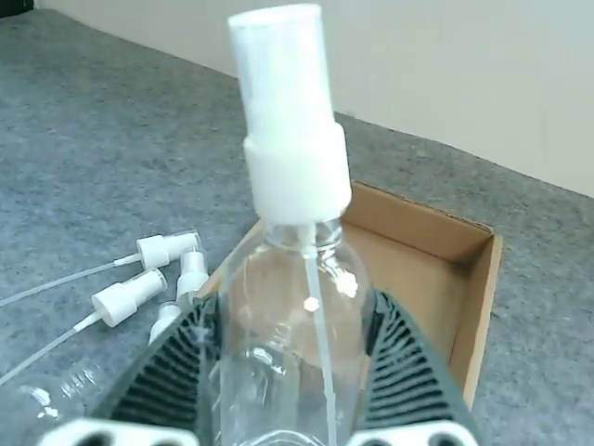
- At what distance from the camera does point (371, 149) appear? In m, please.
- 0.445m
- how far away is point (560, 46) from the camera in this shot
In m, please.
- 0.364m
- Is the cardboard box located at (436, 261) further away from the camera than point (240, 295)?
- Yes
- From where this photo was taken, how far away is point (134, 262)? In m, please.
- 0.298m
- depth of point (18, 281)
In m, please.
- 0.275m
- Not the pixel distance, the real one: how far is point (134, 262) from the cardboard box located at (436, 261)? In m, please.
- 0.226m
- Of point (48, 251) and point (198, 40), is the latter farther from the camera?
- Yes
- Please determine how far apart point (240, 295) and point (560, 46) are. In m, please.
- 0.389m
